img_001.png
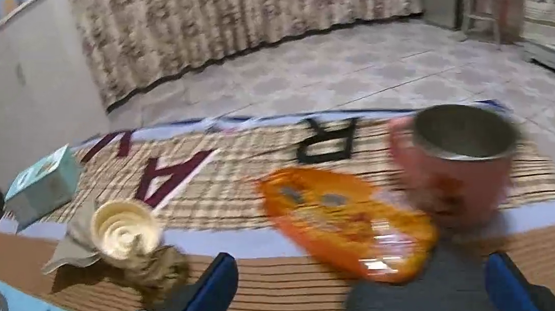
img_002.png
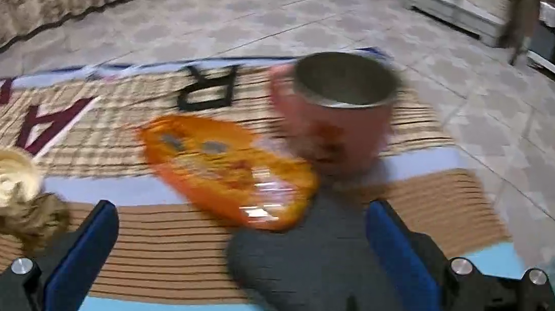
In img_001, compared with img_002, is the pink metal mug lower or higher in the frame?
Lower
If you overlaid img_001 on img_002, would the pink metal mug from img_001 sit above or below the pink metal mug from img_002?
Below
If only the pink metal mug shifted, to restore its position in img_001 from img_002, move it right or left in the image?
Right
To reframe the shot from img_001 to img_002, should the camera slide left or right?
Right
